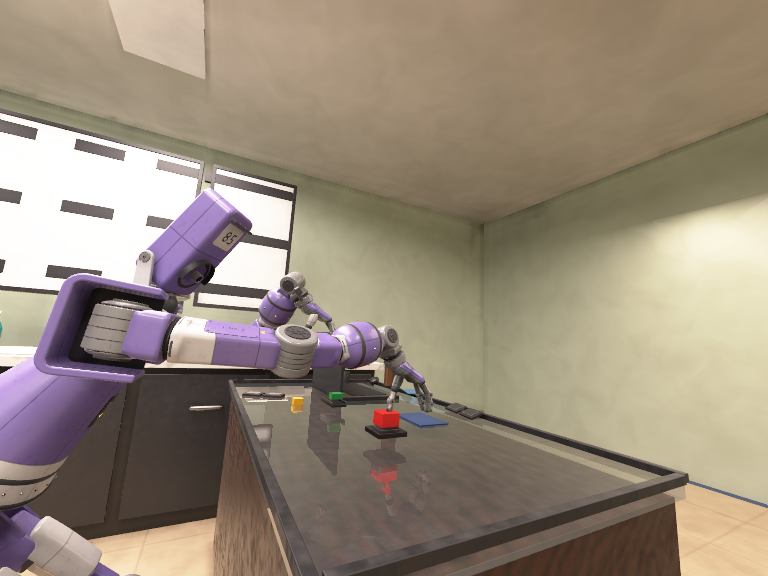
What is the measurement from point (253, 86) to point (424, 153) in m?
1.82

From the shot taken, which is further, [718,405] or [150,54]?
[718,405]

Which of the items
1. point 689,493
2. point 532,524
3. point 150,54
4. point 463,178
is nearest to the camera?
point 532,524

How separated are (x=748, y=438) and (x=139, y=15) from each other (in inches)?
220.97

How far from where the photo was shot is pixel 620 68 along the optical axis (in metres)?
2.46

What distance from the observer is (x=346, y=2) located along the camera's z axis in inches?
82.24

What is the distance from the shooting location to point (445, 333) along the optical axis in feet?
16.71

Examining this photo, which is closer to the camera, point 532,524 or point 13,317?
point 532,524

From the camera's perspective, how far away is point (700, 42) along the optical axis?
222.6 centimetres

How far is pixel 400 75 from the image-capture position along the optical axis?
263.7 cm

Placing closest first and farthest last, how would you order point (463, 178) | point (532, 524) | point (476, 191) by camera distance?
point (532, 524) < point (463, 178) < point (476, 191)

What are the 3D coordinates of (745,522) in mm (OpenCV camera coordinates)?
(2498, 1621, 2261)

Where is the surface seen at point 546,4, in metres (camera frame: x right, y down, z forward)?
(1.011, -1.764, 2.035)

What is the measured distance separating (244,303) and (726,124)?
4644 millimetres

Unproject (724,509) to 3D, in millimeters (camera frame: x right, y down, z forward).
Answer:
(2540, 1652, 2440)

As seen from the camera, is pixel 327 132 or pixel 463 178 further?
pixel 463 178

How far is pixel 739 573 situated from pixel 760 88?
3.37 meters

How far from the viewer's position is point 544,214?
4689 mm

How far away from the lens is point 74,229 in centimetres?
238.4

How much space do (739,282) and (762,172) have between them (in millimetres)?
957

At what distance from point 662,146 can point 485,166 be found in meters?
1.73

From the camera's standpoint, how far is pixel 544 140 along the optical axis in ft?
11.01

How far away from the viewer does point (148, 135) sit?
11.654ft
